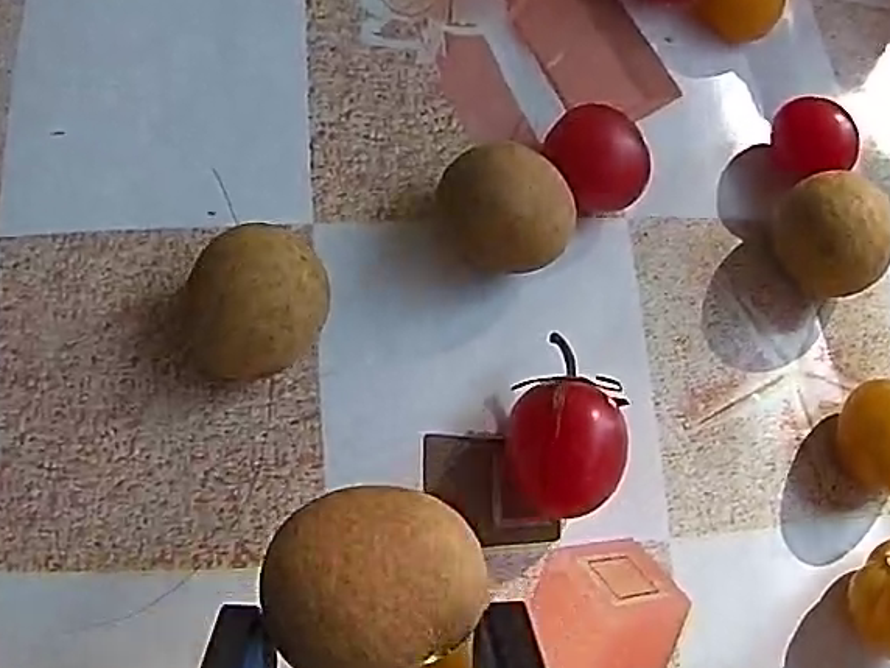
- Estimate the dull yellow fruit at column 257, row 295's real width, not how big it looks in the image. Report lengths in centimeters. Digits only.
= 2.5
- nearer the camera? the brown fruit at column 369, row 583 or the dull yellow fruit at column 257, row 295
= brown fruit
- From this photo, how wide is the brown fruit at column 369, row 583, in centimeters? Digits only.
= 2.7
- For the log: distance between the dull yellow fruit at column 257, row 295 and the brown fruit at column 369, row 583, in centimeters? Digits only.
= 6.2
